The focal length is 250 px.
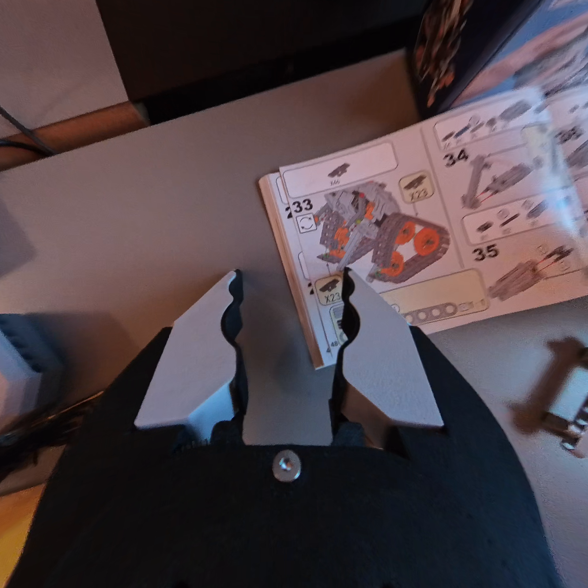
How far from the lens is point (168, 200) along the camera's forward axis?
0.511 feet

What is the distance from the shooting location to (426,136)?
149 mm

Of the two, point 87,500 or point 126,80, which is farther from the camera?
point 126,80

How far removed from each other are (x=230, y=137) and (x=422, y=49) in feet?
0.409

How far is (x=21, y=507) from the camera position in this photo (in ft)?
0.418

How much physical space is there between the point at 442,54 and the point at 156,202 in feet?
0.597

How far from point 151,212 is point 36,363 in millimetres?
103

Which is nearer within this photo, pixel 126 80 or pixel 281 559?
pixel 281 559

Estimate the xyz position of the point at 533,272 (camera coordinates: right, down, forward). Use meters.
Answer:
(0.135, -0.012, 0.139)

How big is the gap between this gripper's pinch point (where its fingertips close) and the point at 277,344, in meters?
0.047

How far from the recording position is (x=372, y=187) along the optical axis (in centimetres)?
15.5

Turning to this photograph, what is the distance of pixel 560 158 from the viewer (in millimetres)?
146

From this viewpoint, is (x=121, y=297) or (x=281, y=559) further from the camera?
(x=121, y=297)

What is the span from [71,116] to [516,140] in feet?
0.890

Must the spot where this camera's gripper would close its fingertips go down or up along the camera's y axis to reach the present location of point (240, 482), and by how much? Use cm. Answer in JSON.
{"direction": "down", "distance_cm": 5.1}

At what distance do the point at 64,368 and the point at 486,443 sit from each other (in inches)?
8.07

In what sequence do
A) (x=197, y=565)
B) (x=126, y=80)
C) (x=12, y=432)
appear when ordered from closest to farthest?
(x=197, y=565) → (x=12, y=432) → (x=126, y=80)

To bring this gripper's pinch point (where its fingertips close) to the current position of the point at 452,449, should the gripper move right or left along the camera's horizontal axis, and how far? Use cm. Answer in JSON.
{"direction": "right", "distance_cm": 3.6}

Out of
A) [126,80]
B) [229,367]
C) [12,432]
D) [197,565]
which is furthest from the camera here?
[126,80]

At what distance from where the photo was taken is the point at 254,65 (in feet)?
0.533

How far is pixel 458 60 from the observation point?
0.405 feet

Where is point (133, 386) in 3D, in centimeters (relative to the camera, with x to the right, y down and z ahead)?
(-4.6, 2.6, 7.1)

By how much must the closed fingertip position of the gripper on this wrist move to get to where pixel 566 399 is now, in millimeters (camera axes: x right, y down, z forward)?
(170, 80, 1)

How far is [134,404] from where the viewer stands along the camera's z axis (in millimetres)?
66

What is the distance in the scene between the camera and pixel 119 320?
0.151 meters

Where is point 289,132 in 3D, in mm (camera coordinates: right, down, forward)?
(-3, -105, 160)

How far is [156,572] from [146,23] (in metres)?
0.262
